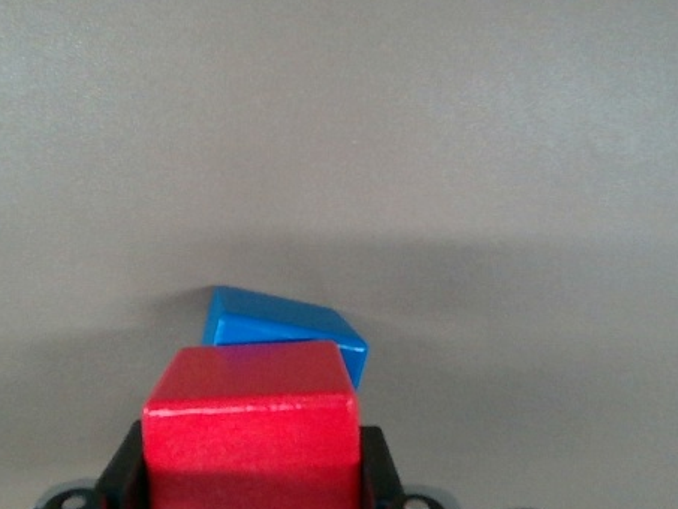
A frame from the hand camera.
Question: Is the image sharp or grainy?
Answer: Grainy

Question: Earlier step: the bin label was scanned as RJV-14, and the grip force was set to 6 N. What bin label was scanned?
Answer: It was RJV-14

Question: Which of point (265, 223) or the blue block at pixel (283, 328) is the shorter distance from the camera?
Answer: the blue block at pixel (283, 328)

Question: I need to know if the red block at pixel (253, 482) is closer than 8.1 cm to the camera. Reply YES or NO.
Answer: NO

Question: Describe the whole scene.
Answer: A gripper with black fingers holds a red block at the bottom of the view. A blue block sits partly hidden behind it, and the rest is a plain grey surface with soft shadows.

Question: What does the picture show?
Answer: A red block held between black gripper fingers, with a blue block just beyond it on a plain grey surface.

